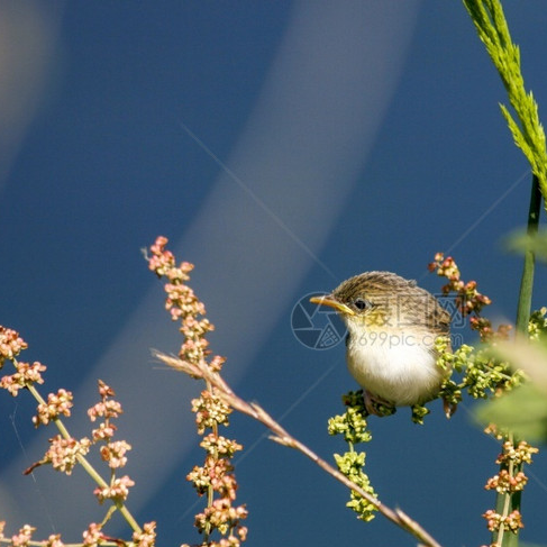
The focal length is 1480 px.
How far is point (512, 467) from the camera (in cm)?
37.3
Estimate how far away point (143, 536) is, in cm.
35.0
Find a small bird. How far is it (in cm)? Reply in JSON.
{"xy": [390, 338], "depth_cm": 60.6}
